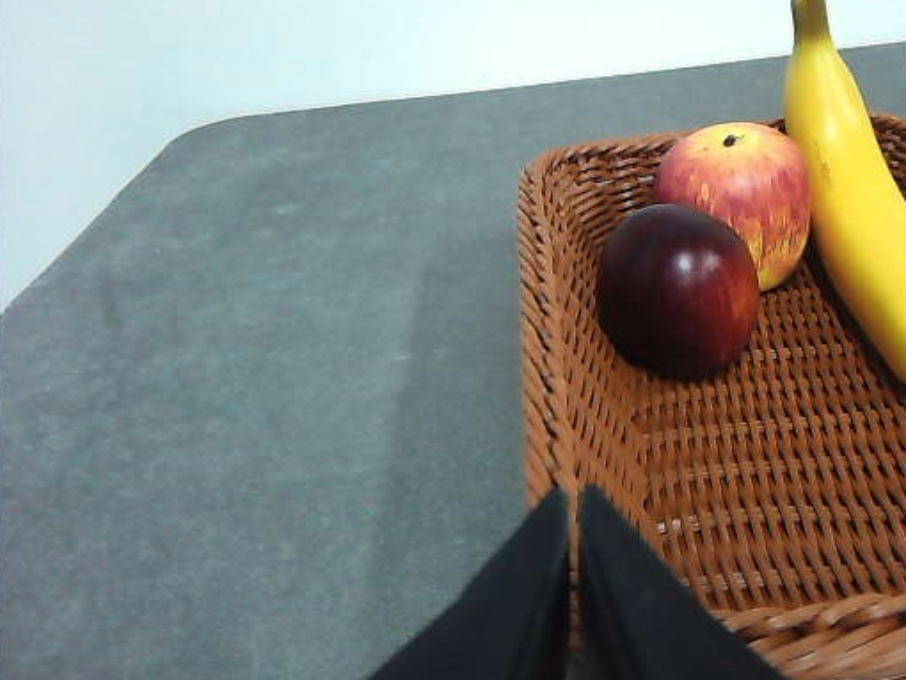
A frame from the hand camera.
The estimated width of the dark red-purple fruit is 6cm.
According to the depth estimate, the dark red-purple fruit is 29cm from the camera.
